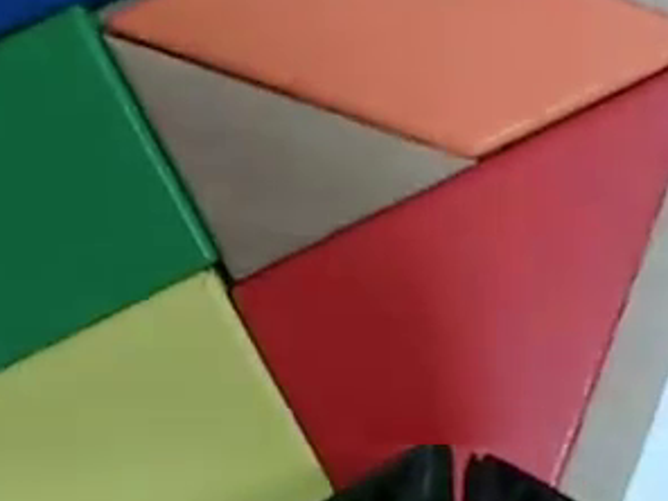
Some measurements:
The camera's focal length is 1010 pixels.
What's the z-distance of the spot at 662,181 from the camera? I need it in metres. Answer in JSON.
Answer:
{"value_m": 0.131}
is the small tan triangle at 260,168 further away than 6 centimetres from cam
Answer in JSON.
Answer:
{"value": true}
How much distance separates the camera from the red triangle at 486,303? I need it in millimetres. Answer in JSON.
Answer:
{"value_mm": 135}
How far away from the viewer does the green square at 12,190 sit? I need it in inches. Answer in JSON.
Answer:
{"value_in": 5.3}
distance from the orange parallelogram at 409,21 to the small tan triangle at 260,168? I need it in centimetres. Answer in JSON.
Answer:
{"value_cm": 2.6}
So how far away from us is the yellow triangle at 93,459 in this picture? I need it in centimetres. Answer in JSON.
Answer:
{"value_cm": 14.0}
